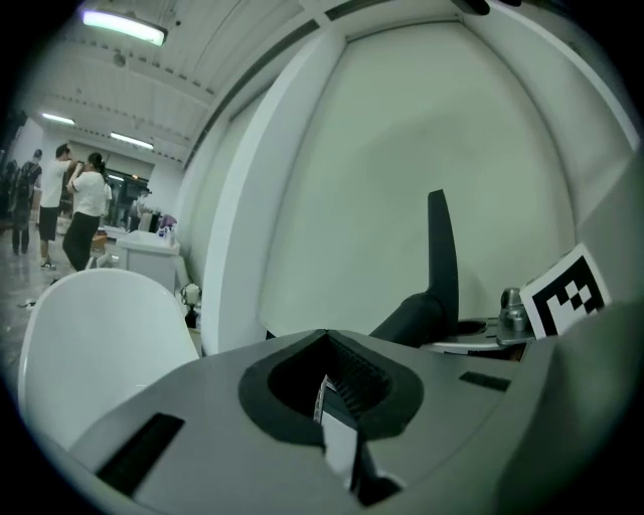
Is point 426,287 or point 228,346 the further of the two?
point 228,346

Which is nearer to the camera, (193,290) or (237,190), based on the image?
(237,190)

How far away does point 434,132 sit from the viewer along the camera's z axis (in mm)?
292

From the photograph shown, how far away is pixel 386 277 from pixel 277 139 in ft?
1.878

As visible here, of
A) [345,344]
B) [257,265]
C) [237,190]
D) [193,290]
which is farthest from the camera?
[193,290]

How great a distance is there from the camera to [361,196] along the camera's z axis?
1.277 ft

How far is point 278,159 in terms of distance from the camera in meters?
0.476

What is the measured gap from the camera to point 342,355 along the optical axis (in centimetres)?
8.6

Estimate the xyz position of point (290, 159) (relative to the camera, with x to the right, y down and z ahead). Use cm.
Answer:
(-12.3, -37.0, 51.3)

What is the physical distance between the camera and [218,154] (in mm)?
1395

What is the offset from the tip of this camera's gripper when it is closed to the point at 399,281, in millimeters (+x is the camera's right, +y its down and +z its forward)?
(165, 2, 207)

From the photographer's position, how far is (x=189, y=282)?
3.371 feet

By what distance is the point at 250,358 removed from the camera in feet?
0.211

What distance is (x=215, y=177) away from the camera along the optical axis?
1.225 m

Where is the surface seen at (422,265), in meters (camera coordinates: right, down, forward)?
(0.216, 0.018, 0.296)

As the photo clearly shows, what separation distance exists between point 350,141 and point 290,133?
24.0 cm

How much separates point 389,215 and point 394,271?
134 millimetres

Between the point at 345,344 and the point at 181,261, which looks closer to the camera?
the point at 345,344

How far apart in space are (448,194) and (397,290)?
0.253 meters

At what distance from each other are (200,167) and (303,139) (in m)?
1.925

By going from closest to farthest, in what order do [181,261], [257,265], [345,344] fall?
[345,344] → [257,265] → [181,261]

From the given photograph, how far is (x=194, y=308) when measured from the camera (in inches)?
29.63

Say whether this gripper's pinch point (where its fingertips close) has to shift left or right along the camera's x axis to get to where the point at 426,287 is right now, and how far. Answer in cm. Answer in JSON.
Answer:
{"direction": "right", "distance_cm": 21.3}

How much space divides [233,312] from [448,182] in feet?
2.371

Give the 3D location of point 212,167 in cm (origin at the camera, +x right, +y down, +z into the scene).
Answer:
(-129.2, -105.2, 140.6)

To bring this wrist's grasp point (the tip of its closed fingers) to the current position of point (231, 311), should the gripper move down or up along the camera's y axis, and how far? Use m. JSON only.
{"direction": "down", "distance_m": 0.131}

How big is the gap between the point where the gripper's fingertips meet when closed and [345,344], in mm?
27
